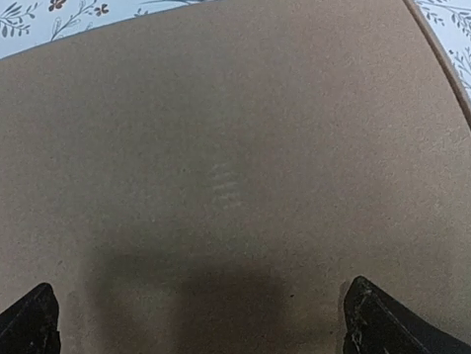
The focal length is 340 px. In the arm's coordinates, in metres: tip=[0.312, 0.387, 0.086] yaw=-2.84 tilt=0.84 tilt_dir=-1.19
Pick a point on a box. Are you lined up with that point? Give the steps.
Box: at (194, 167)
Spot straight below the gripper: (203, 300)
Error right in the image ≈ -0.003 m
Error up in the image ≈ 0.048 m
Image right, in the arm's axes = (cos(yaw), sin(yaw)) = (cos(-2.84), sin(-2.84)) = (-0.955, -0.297)
Image up, in the arm's axes = (-sin(yaw), cos(yaw)) = (0.297, -0.955)
Move = error right · image right + error up · image up = -0.003 · (-0.955, -0.297) + 0.048 · (0.297, -0.955) = (0.017, -0.045) m
Goal = tip + move = (0.312, 0.387) + (0.017, -0.045) = (0.329, 0.342) m
Length of the move = √(0.017² + (-0.045)²) = 0.048 m
Lined up (within 0.02 m)? 0.048 ≥ 0.02, so no
